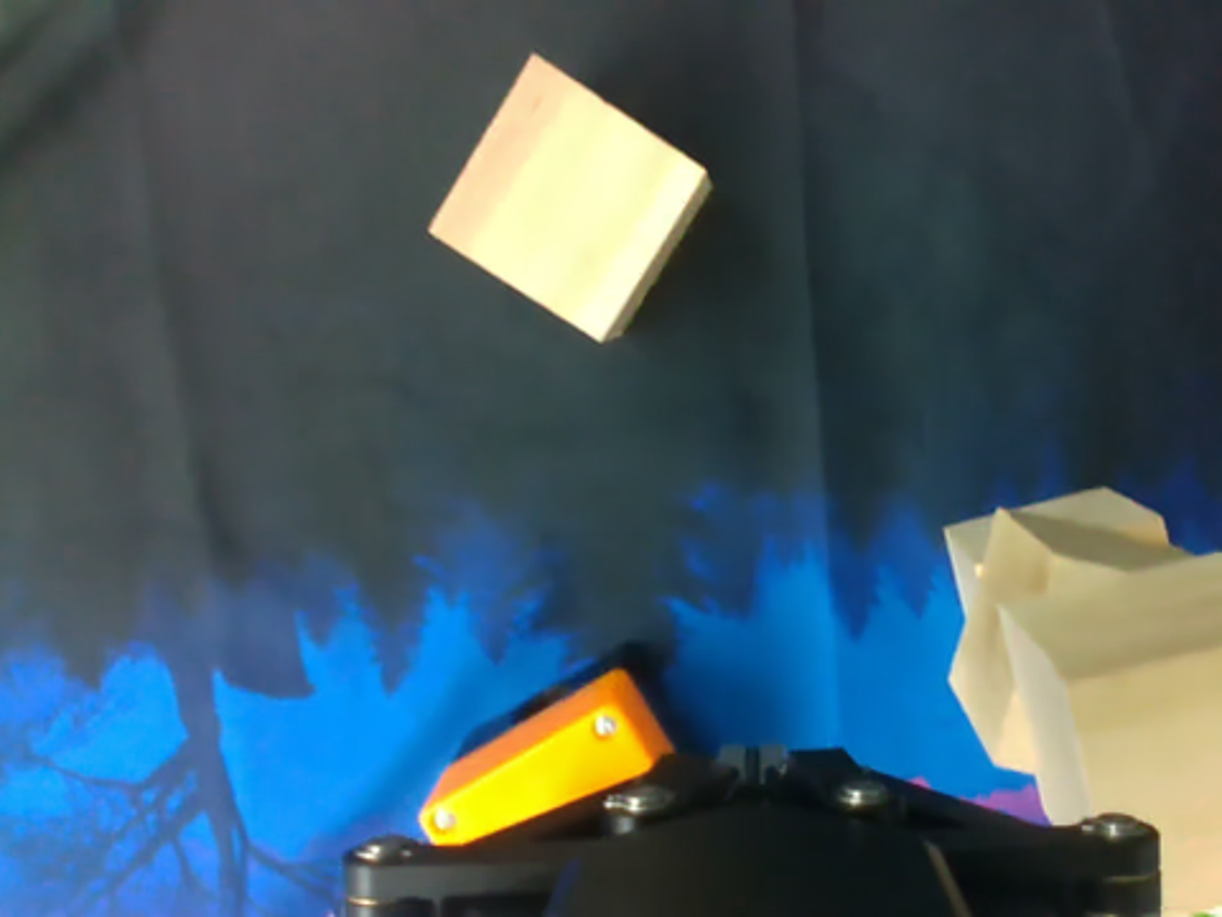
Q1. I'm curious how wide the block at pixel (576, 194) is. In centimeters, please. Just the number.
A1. 6.3

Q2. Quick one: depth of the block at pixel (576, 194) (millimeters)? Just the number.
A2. 338

